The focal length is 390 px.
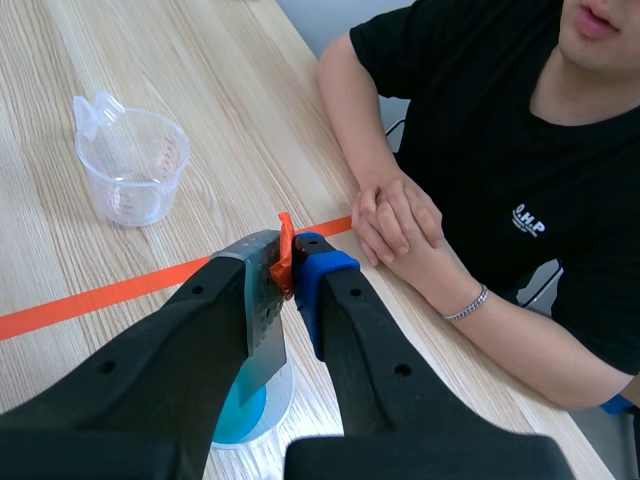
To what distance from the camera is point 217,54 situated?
596 mm

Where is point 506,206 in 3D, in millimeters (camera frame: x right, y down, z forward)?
(258, -45, 557)

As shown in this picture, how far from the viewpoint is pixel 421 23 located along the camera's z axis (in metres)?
0.552

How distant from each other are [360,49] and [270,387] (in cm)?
50.9

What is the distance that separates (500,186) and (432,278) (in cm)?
18.7

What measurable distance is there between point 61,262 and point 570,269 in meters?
0.599

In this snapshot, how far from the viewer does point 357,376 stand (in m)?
0.074

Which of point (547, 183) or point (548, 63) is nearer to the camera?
point (548, 63)

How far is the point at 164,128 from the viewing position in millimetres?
378

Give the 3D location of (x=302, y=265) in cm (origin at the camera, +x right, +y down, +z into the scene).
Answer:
(-0.7, 0.8, 11.5)

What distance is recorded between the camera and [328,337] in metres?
0.100

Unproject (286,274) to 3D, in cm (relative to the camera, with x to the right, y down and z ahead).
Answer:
(-1.2, 1.1, 12.3)

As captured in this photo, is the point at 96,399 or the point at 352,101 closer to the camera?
the point at 96,399

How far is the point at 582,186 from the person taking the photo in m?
0.486

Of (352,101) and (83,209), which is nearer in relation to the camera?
(83,209)

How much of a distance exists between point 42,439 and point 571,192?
576 millimetres

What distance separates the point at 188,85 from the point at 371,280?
36.4 cm

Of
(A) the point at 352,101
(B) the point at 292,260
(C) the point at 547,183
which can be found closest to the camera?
(B) the point at 292,260

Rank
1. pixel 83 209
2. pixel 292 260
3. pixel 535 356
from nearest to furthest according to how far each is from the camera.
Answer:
1. pixel 292 260
2. pixel 83 209
3. pixel 535 356

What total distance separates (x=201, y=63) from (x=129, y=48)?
0.313 ft

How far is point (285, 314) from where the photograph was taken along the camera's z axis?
1.376 ft

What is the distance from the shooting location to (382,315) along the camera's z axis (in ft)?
0.270

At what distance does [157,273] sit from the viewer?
38.4 centimetres
